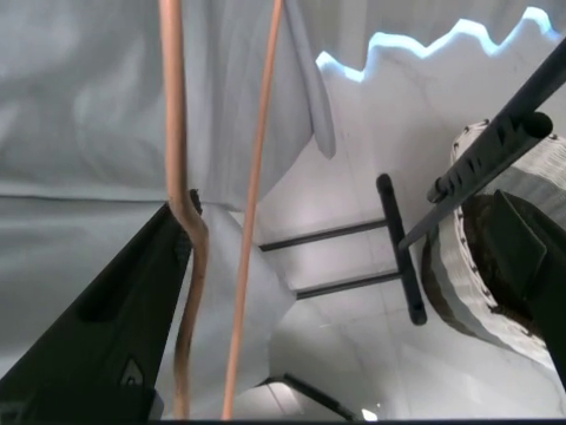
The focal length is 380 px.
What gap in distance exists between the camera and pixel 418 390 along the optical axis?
93.5 centimetres

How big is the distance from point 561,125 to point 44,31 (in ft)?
4.18

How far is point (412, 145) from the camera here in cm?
108.4

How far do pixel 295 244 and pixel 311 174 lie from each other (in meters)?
0.21

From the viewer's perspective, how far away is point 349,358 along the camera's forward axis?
0.97 metres

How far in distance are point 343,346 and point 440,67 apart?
873mm

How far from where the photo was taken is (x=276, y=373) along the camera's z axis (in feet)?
3.24

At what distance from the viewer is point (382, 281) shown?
100.1 centimetres

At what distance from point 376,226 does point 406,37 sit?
0.60m

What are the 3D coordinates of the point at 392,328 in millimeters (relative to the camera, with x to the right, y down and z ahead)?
(289, 306, 975)

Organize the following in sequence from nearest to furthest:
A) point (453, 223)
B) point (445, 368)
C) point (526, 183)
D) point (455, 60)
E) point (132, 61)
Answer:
point (132, 61)
point (453, 223)
point (526, 183)
point (445, 368)
point (455, 60)

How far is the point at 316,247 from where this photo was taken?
104.7cm

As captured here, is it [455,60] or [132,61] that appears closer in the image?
[132,61]

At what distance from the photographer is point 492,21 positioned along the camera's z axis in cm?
107.2

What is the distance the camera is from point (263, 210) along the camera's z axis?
108.6 centimetres

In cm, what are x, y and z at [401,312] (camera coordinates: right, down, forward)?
(31.6, 26.4, 98.1)

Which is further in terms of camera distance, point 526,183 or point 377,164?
point 377,164

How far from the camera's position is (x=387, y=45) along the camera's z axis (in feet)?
3.82

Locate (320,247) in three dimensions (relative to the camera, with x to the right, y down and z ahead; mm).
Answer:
(106, 96, 1046)

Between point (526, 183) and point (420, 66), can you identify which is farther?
point (420, 66)

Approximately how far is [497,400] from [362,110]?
869 millimetres

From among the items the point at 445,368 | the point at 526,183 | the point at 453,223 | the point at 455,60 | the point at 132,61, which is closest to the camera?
the point at 132,61

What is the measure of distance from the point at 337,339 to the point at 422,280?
0.890 feet
